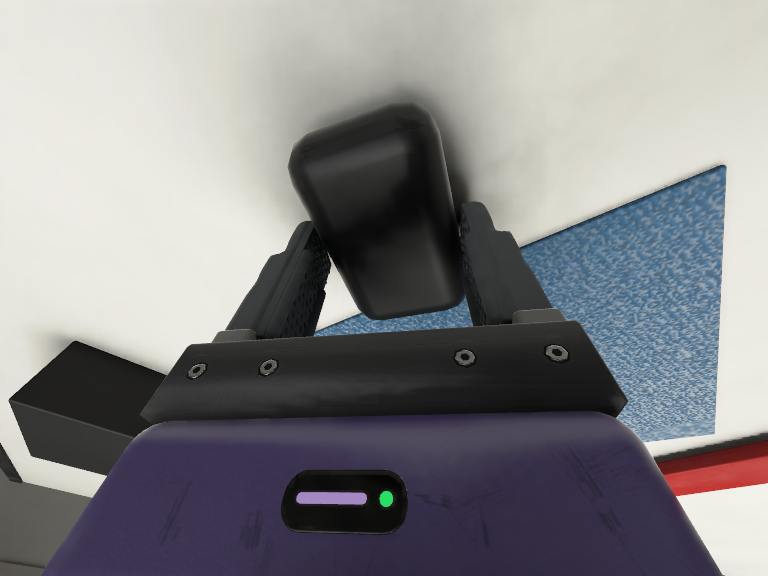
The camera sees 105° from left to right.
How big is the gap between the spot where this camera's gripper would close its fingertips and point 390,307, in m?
0.04

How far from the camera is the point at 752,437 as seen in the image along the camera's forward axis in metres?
0.27

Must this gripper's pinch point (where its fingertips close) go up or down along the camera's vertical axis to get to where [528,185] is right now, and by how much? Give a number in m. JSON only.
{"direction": "up", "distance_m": 0.023}

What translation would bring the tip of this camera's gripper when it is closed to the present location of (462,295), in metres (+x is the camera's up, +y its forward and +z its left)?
(-0.030, 0.003, -0.038)

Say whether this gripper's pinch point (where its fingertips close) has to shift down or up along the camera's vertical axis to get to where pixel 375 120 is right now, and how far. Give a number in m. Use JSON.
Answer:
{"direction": "up", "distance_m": 0.034}

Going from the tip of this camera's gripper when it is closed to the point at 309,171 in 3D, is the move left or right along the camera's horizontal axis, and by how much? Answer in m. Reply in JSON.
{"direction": "left", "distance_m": 0.032}

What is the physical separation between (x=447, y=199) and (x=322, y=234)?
5.7 centimetres

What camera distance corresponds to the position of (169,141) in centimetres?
14.6

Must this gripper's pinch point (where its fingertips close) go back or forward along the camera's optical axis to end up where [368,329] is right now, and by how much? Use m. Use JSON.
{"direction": "forward", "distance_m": 0.068}

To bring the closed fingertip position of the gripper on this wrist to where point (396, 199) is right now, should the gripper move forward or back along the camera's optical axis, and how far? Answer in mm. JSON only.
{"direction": "back", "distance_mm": 34}

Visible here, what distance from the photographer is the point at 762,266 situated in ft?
0.52

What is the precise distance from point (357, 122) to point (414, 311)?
0.09 meters

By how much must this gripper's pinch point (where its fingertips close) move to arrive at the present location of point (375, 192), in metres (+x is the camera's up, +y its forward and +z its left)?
(0.011, -0.035, 0.007)

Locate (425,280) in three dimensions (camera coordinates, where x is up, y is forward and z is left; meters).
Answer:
(0.004, 0.143, -0.020)

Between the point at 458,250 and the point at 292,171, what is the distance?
0.08 m

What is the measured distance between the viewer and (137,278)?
212 mm

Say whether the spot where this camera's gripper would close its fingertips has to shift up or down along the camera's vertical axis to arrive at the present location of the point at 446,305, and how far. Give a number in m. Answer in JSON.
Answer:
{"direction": "down", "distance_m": 0.035}

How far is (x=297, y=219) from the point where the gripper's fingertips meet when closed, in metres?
0.06

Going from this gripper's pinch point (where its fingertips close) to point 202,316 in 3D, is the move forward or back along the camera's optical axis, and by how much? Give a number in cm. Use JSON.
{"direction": "forward", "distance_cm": 8.2}

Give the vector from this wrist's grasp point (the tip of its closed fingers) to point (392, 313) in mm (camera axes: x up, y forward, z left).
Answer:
(-40, 9, -1)
